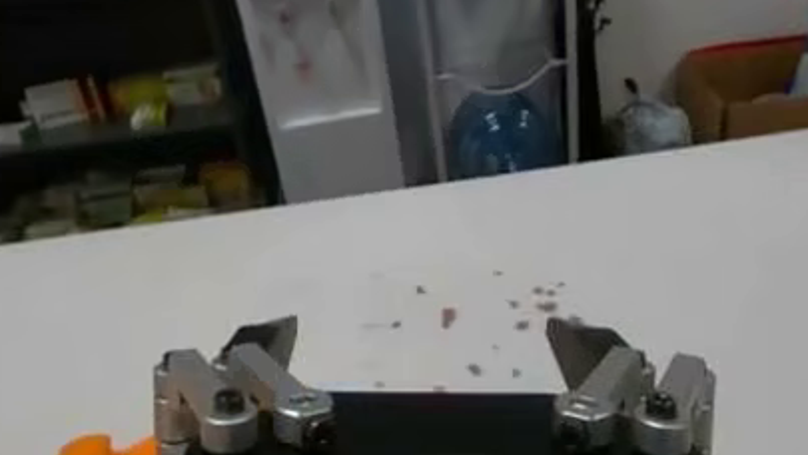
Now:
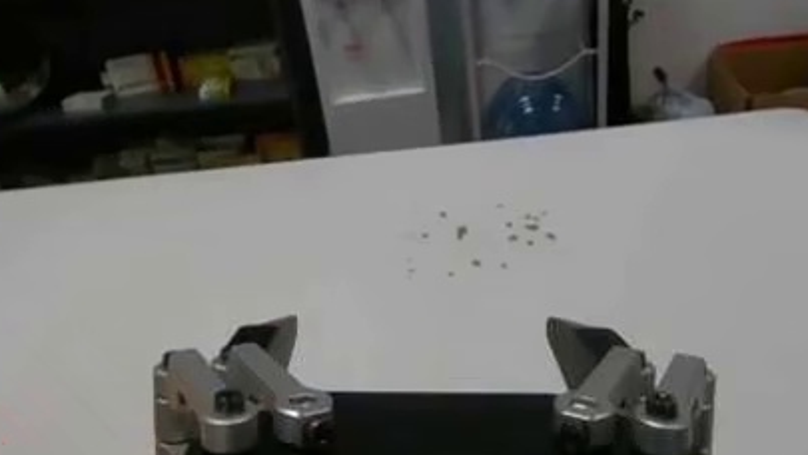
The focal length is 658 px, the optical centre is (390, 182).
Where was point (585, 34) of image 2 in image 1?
[551, 44]
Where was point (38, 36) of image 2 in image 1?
out of view
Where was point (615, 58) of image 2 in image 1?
[584, 69]
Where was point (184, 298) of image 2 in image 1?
[49, 452]
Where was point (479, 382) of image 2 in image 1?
out of view
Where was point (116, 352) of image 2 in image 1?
out of view
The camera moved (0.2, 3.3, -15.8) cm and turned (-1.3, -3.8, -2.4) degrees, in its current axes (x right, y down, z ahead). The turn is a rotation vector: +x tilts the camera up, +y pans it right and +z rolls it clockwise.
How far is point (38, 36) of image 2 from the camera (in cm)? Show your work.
Same point in image 1: out of view, so can't triangulate
Estimated depth ~ 203.1 cm
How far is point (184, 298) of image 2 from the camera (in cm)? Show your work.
Same point in image 1: (49, 452)
Lens distortion: small
With the camera's turn undone = (49, 452) rotated by (1.3, 3.8, 2.4) degrees = (95, 414)
Parallax in y = 414 - 298 = 116 px
Pixels from centre = 414 - 182 = 232 px
Depth = (focal length * move down - pixels from centre * move ahead) / parallax = (658 * 3.3 - 232 * (-15.8)) / 116 = (2171.4 - (-3665.6)) / 116 = 5837 / 116 = 50.3 cm
